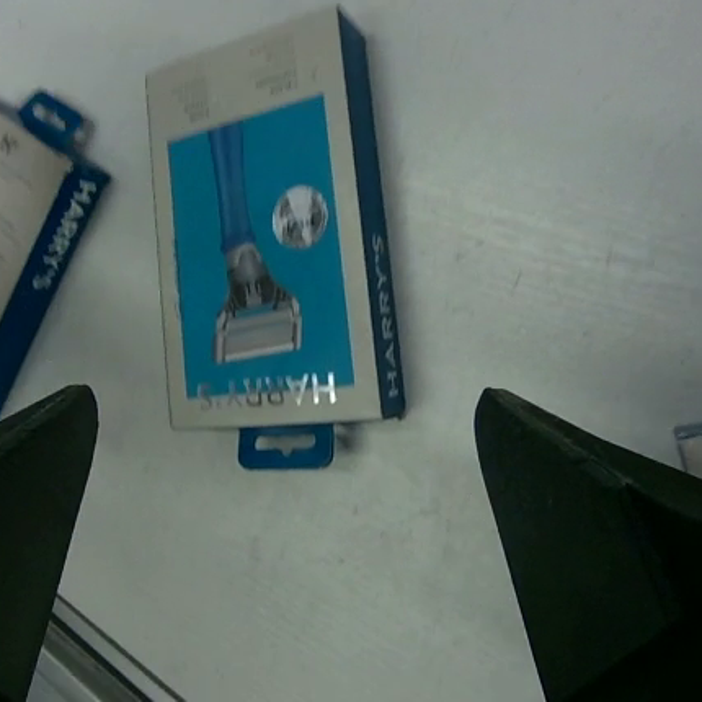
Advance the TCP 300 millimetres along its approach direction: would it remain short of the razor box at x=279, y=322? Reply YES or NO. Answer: NO
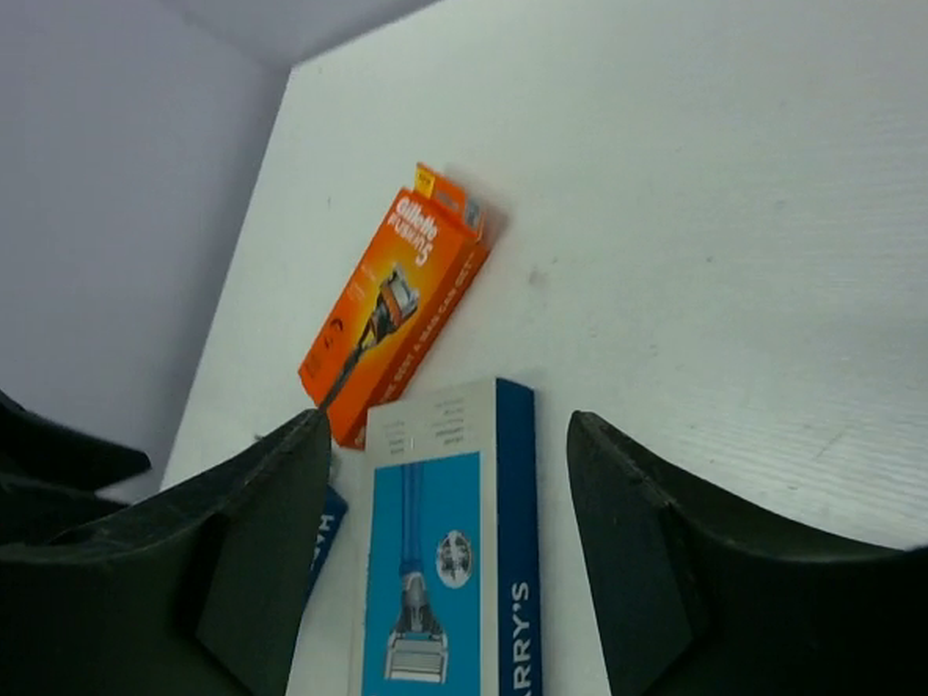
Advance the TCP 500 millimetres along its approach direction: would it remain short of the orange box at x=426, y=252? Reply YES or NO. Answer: NO
